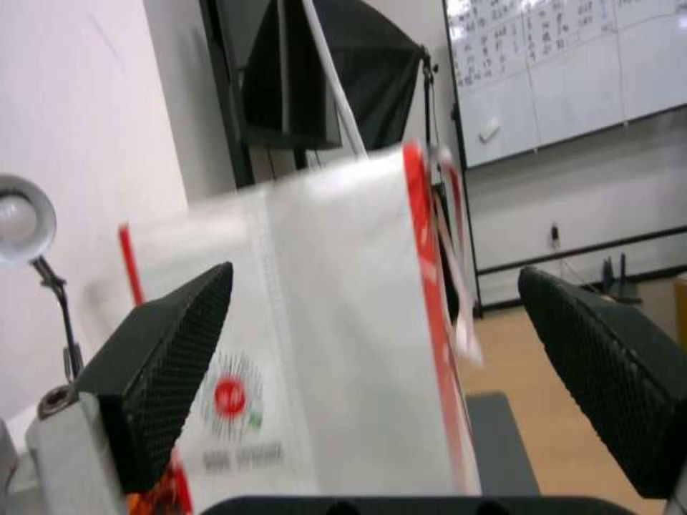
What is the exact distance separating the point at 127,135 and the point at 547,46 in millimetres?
2328

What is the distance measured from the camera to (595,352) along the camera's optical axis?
0.09 metres

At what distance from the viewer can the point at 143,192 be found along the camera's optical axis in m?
0.86

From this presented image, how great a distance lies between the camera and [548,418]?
0.44m

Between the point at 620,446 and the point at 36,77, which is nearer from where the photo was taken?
the point at 620,446

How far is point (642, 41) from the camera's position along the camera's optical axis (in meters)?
2.02

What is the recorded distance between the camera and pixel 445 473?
181 millimetres

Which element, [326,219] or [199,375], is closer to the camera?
[199,375]

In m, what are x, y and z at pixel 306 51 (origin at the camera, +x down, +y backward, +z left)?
(-0.555, -1.226, 0.131)

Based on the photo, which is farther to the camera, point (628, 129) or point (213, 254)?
point (628, 129)

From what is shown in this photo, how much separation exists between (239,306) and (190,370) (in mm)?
129

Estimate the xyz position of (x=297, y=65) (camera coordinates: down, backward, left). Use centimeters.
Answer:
(-47.2, -111.6, 14.9)

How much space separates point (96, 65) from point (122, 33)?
0.305 ft

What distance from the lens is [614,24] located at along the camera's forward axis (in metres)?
2.03

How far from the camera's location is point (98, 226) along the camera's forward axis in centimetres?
91.2

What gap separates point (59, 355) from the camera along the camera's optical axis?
3.333 feet

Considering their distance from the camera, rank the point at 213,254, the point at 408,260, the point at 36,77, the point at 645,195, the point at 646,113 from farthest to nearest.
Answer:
the point at 645,195 > the point at 646,113 > the point at 36,77 > the point at 213,254 > the point at 408,260

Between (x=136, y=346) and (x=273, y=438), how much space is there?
0.16 meters

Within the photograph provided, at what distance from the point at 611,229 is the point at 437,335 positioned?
3.08m

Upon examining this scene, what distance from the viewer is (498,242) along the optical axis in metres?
2.76

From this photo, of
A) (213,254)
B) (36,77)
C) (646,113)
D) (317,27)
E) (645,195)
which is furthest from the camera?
(645,195)

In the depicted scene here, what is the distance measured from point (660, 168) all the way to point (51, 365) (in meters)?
3.46

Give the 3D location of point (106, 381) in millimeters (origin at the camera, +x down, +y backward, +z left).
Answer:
(18, -69, 47)
